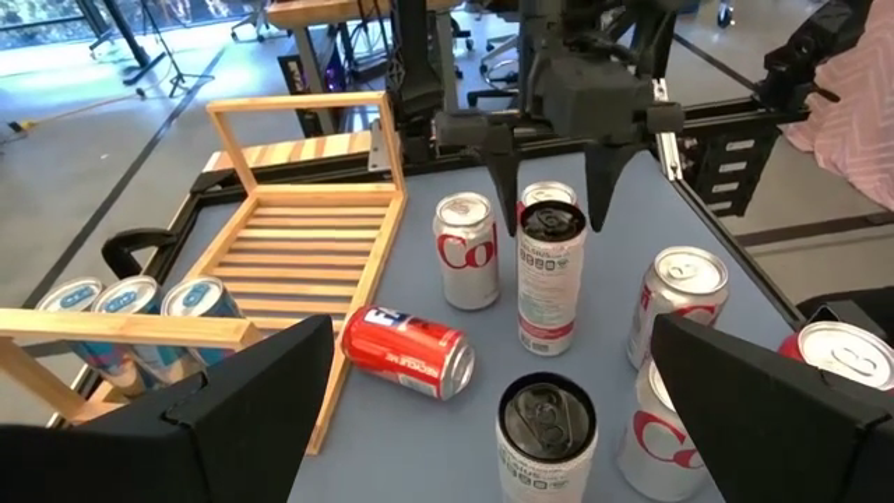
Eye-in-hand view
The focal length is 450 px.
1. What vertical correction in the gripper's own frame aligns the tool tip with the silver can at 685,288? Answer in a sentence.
The up/down move of the end effector in its own frame that lines it up with the silver can at 685,288 is 0.090 m down.
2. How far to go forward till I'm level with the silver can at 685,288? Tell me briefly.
0.230 m more.
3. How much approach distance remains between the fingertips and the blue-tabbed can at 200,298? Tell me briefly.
Something like 0.222 m.
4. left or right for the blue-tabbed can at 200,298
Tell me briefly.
Confirmed: left.
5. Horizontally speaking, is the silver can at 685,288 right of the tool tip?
Yes.
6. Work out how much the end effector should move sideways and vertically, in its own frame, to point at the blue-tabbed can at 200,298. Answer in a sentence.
It's 0.207 m to the left and 0.096 m down in the gripper's frame.
